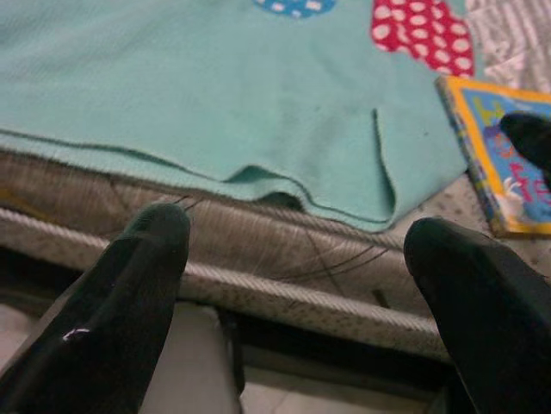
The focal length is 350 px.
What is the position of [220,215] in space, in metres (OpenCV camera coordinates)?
(-0.043, 0.006, 0.257)

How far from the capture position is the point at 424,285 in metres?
0.09

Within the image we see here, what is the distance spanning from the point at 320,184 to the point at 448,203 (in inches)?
4.89

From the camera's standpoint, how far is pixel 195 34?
323mm

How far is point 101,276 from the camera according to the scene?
6.3cm

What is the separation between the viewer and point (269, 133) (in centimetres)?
28.1

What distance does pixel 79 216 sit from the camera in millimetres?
264

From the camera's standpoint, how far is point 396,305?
0.30m

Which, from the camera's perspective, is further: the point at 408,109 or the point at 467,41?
the point at 467,41

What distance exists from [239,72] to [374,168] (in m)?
0.15

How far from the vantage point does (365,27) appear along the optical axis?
401 millimetres

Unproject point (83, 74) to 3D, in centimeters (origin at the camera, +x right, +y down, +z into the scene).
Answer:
(-15.3, -10.3, 27.0)

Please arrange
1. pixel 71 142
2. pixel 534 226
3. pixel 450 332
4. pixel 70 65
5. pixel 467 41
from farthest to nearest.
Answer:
pixel 467 41 > pixel 534 226 > pixel 70 65 > pixel 71 142 > pixel 450 332

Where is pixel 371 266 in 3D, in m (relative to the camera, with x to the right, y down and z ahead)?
(0.074, 0.047, 0.276)

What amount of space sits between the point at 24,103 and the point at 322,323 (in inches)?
12.31

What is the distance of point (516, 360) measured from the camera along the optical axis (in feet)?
0.20

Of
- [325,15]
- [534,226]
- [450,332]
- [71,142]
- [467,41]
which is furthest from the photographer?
[467,41]

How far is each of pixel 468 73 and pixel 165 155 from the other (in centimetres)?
36.8

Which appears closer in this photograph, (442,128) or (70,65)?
(70,65)

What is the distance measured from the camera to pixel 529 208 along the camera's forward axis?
315 mm

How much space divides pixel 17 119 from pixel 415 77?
1.201 ft

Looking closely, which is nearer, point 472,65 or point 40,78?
point 40,78

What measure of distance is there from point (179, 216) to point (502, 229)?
29.7 centimetres
